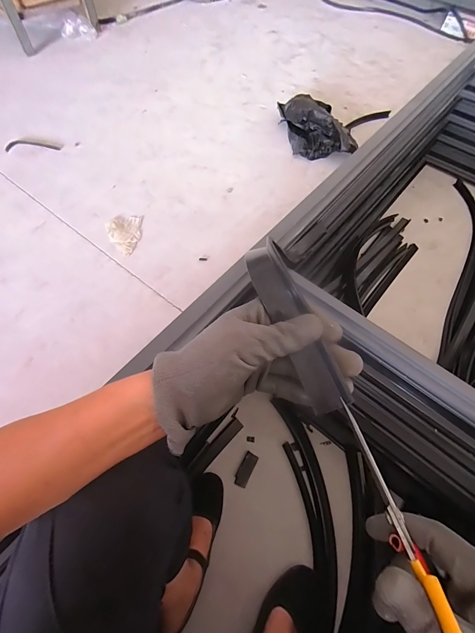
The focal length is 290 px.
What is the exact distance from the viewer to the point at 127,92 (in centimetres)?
140.4

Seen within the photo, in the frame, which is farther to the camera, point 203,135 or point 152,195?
point 203,135

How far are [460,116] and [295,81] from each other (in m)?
0.832

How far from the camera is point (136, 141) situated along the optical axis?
1201mm

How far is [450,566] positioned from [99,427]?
248 millimetres

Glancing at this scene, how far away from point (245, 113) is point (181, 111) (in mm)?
294

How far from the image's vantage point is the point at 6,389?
785 millimetres

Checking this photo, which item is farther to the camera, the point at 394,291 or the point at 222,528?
the point at 394,291

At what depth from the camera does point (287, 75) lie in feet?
5.129

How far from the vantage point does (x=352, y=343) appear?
44.4 centimetres

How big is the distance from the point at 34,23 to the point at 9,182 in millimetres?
1146

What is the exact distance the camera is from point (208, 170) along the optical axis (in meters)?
1.151

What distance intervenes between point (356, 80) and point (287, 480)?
73.67 inches

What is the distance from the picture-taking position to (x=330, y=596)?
565 mm

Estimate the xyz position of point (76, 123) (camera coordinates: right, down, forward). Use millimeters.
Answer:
(-716, -859, 1305)

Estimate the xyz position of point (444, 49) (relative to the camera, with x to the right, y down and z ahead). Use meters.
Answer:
(1.364, -1.762, 1.928)

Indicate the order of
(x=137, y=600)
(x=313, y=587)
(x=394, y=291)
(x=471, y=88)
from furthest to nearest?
(x=471, y=88) > (x=394, y=291) > (x=313, y=587) > (x=137, y=600)

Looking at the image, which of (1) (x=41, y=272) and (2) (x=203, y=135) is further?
(2) (x=203, y=135)

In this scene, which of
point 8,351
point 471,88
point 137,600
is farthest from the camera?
point 471,88

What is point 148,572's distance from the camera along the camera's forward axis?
11.96 inches

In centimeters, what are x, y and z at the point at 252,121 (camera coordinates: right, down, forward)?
(6.6, -87.8, 131.8)

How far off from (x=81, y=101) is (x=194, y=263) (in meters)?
1.125

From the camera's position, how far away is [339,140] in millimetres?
1174
